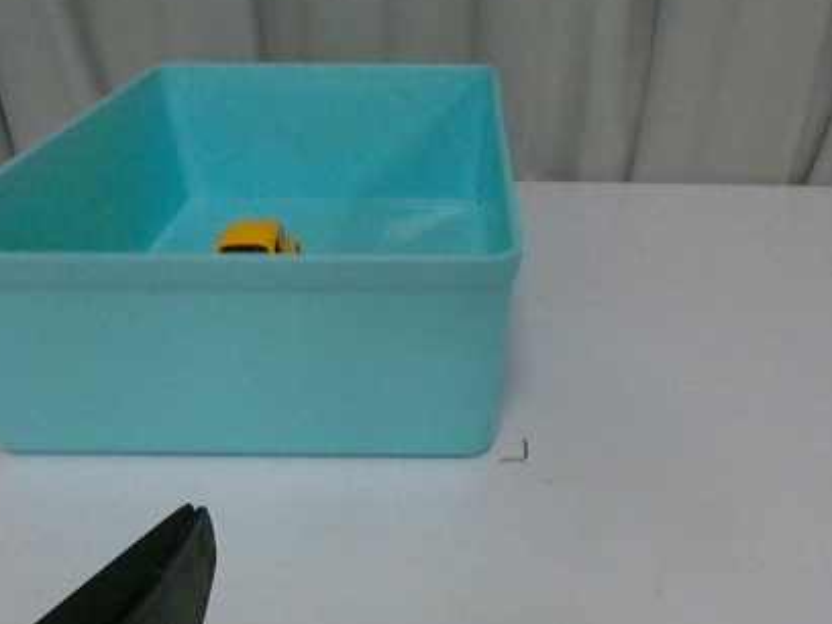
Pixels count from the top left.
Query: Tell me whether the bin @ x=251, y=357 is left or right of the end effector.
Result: Should be left.
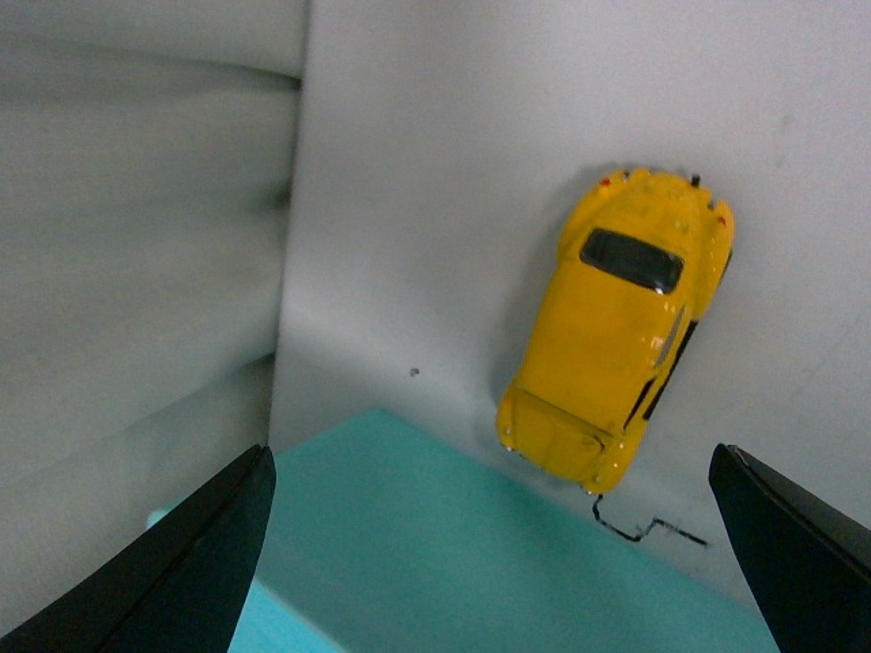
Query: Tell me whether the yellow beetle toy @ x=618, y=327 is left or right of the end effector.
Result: Should be right.
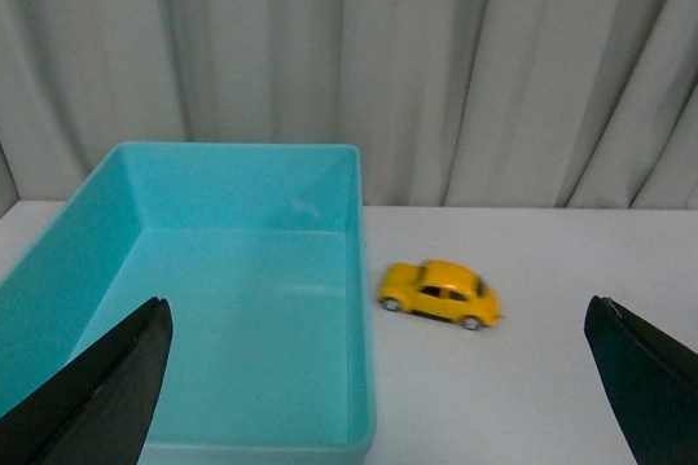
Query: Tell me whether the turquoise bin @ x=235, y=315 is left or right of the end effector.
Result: Should be left.
